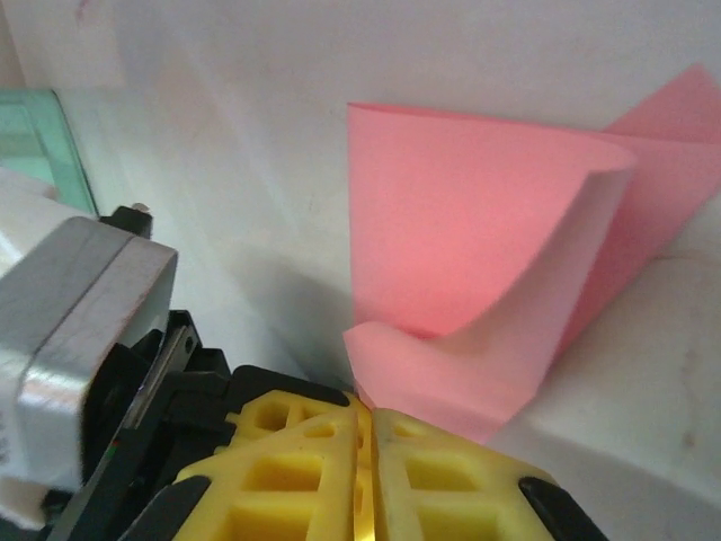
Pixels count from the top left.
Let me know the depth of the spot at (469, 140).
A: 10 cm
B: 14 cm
A
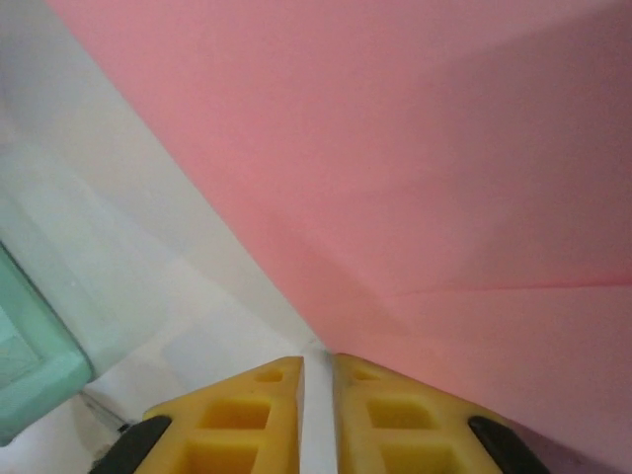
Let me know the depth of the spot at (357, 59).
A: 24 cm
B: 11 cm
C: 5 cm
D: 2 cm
C
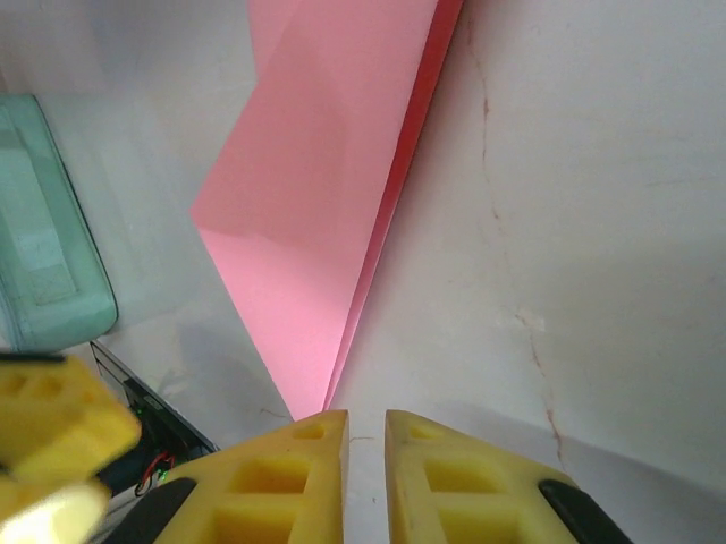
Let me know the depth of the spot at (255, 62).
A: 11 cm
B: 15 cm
B
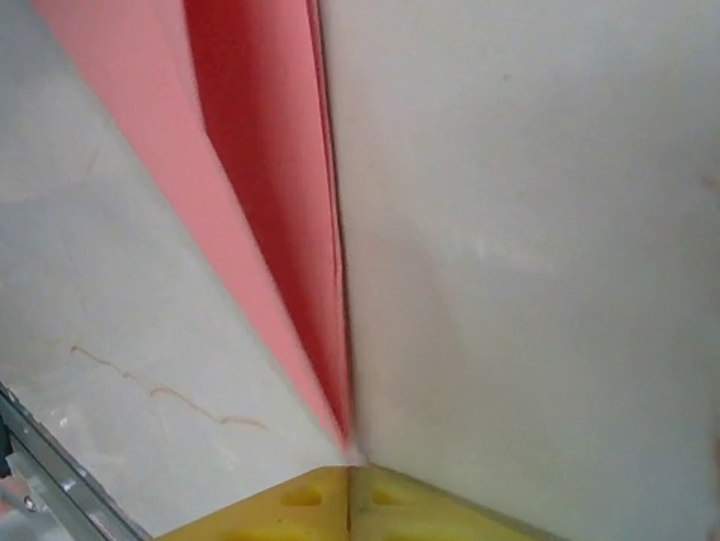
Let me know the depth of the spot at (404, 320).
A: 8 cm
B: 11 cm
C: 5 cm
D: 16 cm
A
